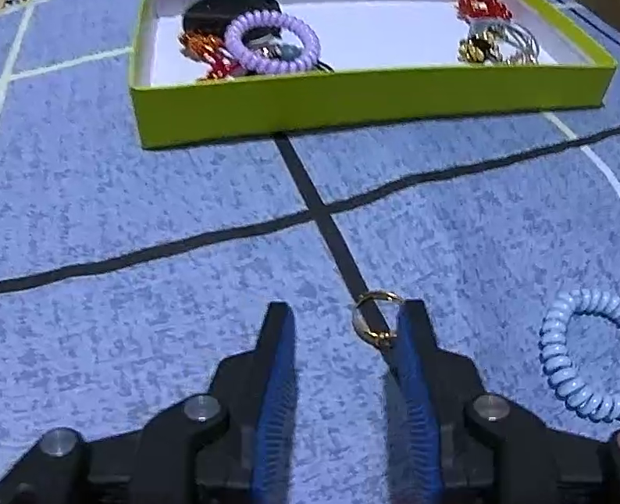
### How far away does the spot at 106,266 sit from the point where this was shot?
Roughly 17.3 cm.

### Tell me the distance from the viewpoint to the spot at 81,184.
It's 20.0 cm away.

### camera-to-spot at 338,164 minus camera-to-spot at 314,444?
Looks like 7.5 cm.

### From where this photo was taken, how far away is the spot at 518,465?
It's about 6.4 cm away.

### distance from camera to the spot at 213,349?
The camera is 15.6 cm from the spot at 213,349.

